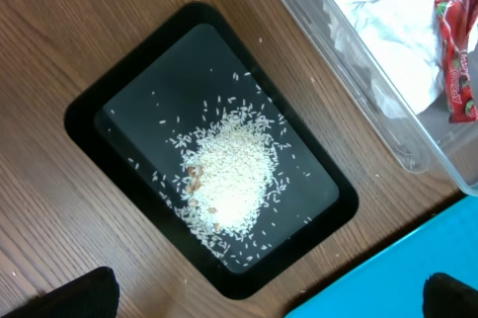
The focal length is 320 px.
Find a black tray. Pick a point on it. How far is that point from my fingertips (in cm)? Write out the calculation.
Where the fingertips would meet: pixel (270, 285), depth ≈ 9.5 cm
Black tray: pixel (174, 75), depth ≈ 34.2 cm
Ahead = object depth − fingertip depth = 34.2 − 9.5 = 24.7 cm
Right of the fingertips ≈ -10.5 cm
Down from the fingertips ≈ -13.7 cm
Distance = √(ahead² + right² + down²) = √(24.7² + (-10.5)² + (-13.7)²) = 30.1 cm
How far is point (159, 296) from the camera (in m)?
0.394
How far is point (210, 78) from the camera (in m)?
0.345
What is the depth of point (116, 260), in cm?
38.0
